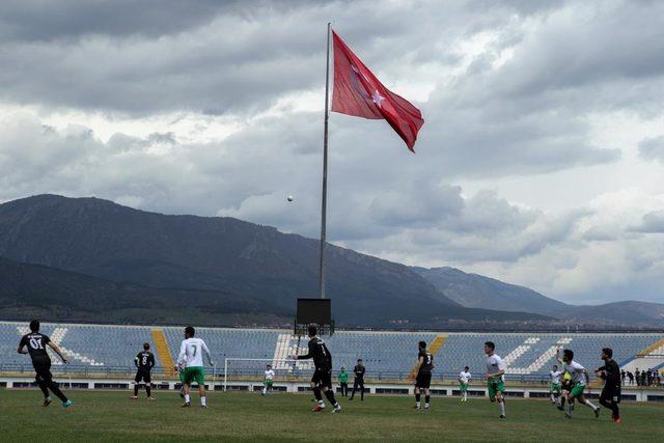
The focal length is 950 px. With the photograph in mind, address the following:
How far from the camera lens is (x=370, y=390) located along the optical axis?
74.6 metres

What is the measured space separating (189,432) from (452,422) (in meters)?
8.77

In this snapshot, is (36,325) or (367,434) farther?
(36,325)

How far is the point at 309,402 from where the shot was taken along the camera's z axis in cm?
3606

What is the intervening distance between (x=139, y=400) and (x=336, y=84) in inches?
621

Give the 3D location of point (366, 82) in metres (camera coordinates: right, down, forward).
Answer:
(1.44, -5.74, 39.38)

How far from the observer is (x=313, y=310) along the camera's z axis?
49125mm

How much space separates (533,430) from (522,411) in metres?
13.0

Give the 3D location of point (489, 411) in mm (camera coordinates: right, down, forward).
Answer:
(5502, 6647, 33375)

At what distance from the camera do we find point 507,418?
27625 mm

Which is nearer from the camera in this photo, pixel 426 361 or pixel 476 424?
pixel 476 424

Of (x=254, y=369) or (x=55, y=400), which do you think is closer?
(x=55, y=400)

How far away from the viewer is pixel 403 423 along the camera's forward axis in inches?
882

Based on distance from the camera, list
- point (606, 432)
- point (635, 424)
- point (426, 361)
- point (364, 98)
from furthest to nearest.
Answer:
1. point (364, 98)
2. point (426, 361)
3. point (635, 424)
4. point (606, 432)

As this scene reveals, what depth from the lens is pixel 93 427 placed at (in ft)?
58.4

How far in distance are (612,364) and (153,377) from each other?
5459cm

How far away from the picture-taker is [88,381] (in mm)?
72250

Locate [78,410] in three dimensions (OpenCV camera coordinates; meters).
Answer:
(-6.09, 4.54, 22.91)

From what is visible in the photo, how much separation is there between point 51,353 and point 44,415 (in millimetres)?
58762

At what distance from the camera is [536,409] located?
37.7m

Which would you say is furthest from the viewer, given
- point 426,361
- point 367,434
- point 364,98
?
point 364,98

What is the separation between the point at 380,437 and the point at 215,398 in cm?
1956

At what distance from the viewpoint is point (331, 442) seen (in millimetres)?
16344
